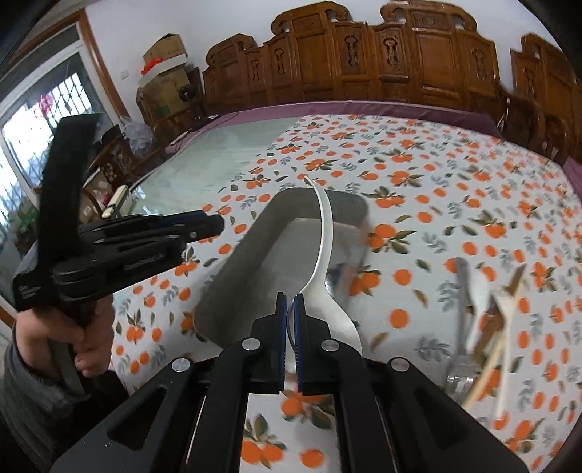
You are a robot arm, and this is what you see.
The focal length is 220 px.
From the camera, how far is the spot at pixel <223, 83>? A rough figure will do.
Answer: The spot at pixel <223, 83> appears at a camera distance of 140 cm.
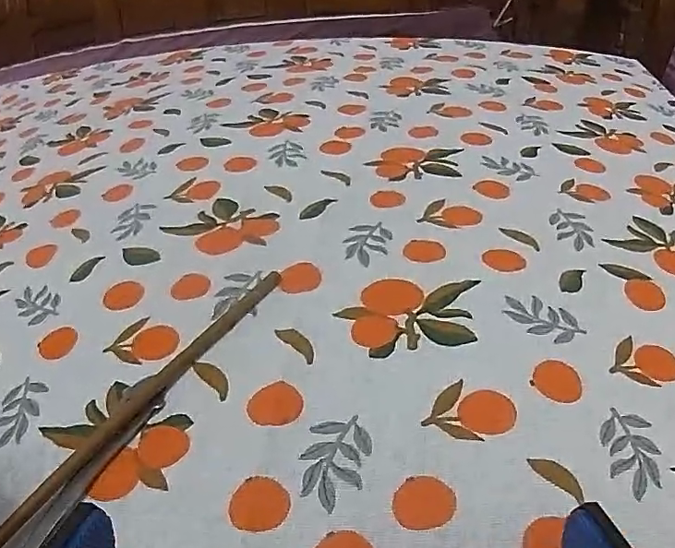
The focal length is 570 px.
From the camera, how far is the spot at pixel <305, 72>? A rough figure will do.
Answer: The spot at pixel <305, 72> appears at a camera distance of 50 cm.
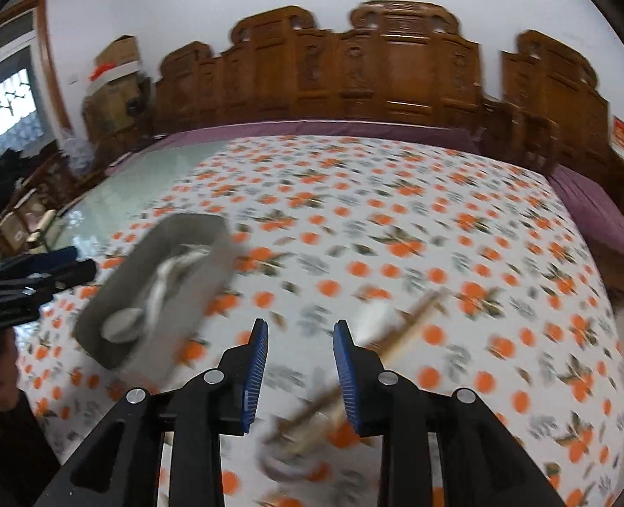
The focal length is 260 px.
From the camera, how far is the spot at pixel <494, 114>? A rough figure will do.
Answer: The spot at pixel <494, 114> appears at a camera distance of 62 cm.
